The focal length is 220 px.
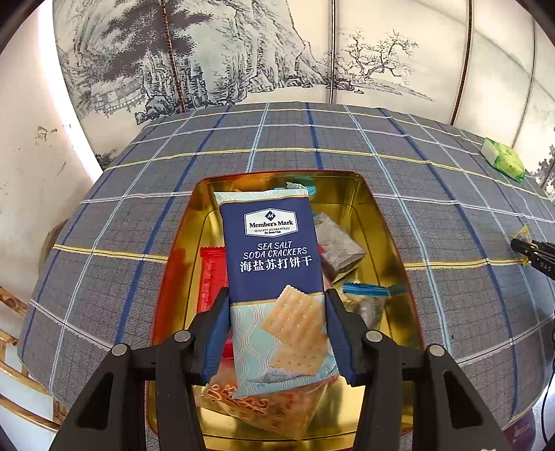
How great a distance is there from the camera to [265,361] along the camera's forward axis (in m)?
0.095

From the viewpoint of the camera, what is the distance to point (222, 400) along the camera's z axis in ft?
0.351

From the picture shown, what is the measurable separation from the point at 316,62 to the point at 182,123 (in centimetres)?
44.0

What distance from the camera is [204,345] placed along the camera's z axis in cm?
7.0

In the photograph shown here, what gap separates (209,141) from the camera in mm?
394

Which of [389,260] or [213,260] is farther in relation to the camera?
[213,260]

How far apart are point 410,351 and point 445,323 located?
0.146 metres

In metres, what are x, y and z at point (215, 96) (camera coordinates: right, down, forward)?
(-0.203, -0.425, 0.620)

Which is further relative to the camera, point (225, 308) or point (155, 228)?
point (155, 228)

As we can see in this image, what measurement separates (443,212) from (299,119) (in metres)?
0.343

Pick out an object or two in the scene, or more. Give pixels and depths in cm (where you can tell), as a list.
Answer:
- grey-brown wrapped snack (338,247): 18.4 cm
- open tin (385,226): 17.1 cm
- blue cracker pack (277,259): 11.2 cm
- orange-printed clear bag (258,407)
- tabletop (352,142): 37.1 cm
- red packet (212,280): 18.1 cm

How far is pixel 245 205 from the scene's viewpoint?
0.400 ft

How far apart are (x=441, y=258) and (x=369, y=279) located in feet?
0.329

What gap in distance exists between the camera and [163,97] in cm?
58.8

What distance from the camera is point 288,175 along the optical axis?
0.227 metres

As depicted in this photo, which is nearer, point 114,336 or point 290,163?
point 114,336

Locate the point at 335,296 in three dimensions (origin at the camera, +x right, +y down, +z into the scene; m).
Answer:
(0.028, 0.034, 0.102)

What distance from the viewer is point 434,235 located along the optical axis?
22.3 centimetres
